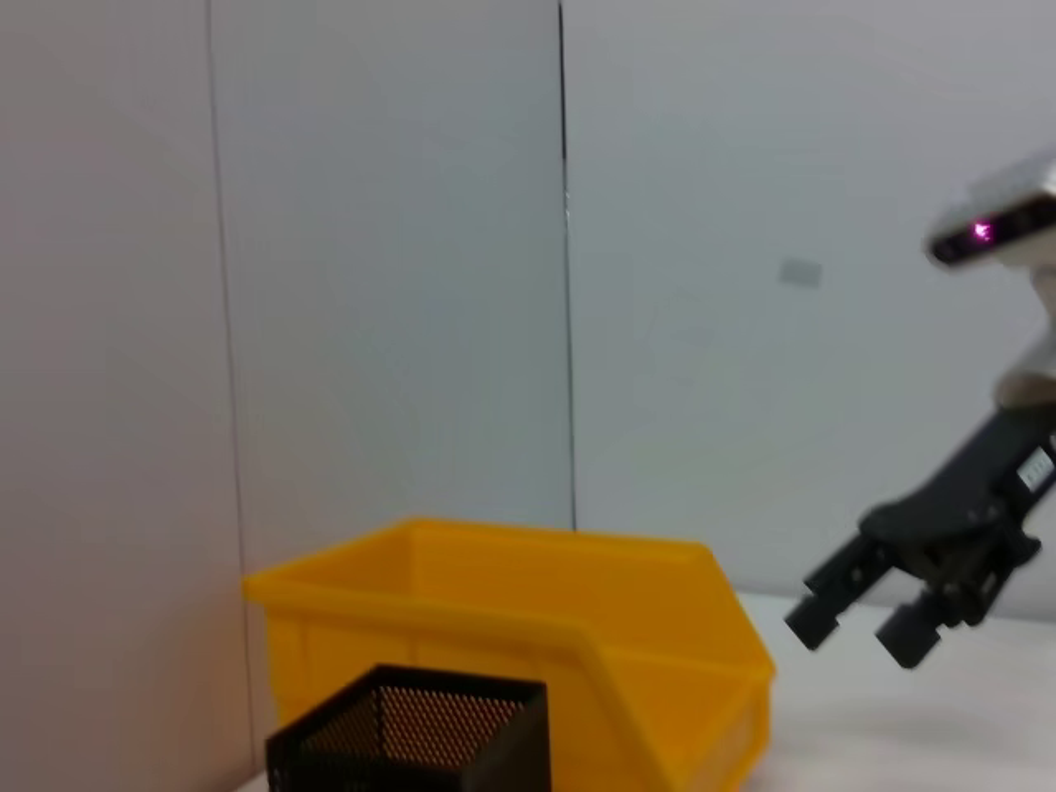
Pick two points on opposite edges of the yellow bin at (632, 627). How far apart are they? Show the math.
Physical size: about 24.0 cm
Edges: (270, 635), (771, 679)
Size in pixels = sqrt((771 - 270)^2 + (679 - 635)^2) = 503 px
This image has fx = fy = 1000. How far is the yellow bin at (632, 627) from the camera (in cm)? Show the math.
Depth = focal length * physical size / size in pixels = 1000 * 24.0 / 503 = 47.7 cm
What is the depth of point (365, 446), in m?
0.632
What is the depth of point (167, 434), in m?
0.495
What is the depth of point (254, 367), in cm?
54.6
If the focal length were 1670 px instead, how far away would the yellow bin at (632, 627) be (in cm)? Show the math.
Depth = focal length * physical size / size in pixels = 1670 * 24.0 / 503 = 79.7 cm
